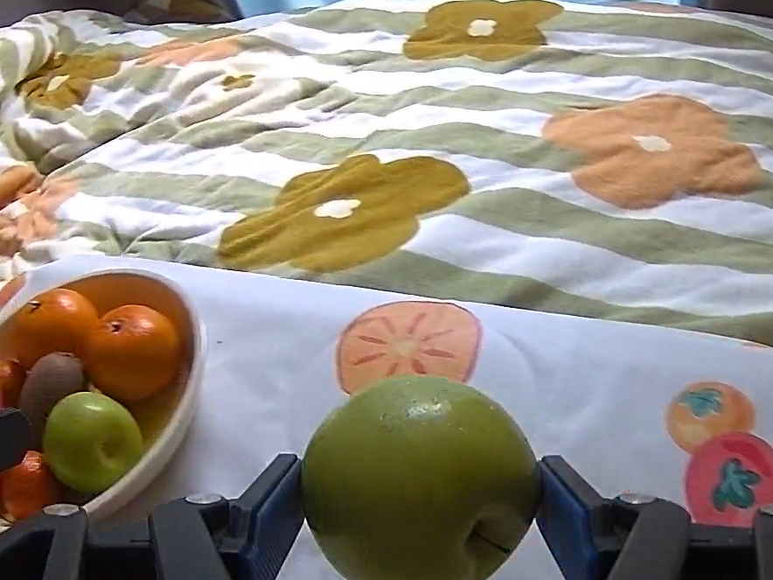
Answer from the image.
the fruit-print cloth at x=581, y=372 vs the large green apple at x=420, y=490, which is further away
fruit-print cloth
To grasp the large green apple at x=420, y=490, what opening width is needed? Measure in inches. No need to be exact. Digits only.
2
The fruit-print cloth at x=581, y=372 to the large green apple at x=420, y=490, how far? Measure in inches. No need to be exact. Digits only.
9
